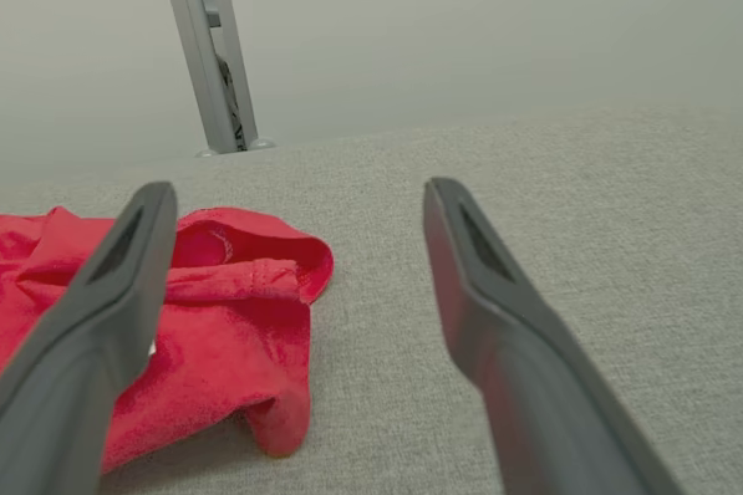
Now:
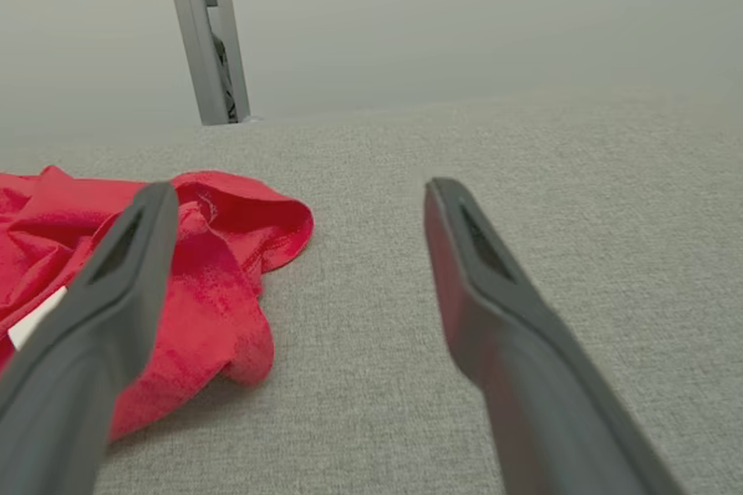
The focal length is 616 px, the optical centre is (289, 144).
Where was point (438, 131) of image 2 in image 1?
[456, 154]
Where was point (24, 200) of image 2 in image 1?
[31, 245]
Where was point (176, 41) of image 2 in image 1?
[180, 67]
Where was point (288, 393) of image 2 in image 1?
[317, 454]
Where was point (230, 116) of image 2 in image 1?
[238, 138]
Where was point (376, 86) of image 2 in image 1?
[385, 105]
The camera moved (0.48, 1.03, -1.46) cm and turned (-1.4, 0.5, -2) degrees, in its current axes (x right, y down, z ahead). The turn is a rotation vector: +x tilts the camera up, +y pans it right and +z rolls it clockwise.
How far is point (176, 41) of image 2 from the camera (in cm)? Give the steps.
Match in image 1: (180, 67)
Lens distortion: small
Without the rotation = (180, 67) rotated by (1.4, -0.5, 2) degrees = (177, 48)
Shift in y = 48 - 41 = 7 px, too small to triangulate
Depth by eye ~ 75.0 cm
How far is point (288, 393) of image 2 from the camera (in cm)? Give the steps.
Match in image 1: (317, 454)
Lens distortion: small
Without the rotation = (317, 454) rotated by (1.4, -0.5, 2) degrees = (301, 436)
Shift in y = 436 - 393 = 43 px
Pixels from centre = 436 - 144 = 292 px
Depth = (focal length * move down - pixels from centre * move ahead) / shift = (616 * 1.03 - 292 * (-1.46)) / 43 = (634.48 - (-426.32)) / 43 = 1060.8 / 43 = 24.7 cm
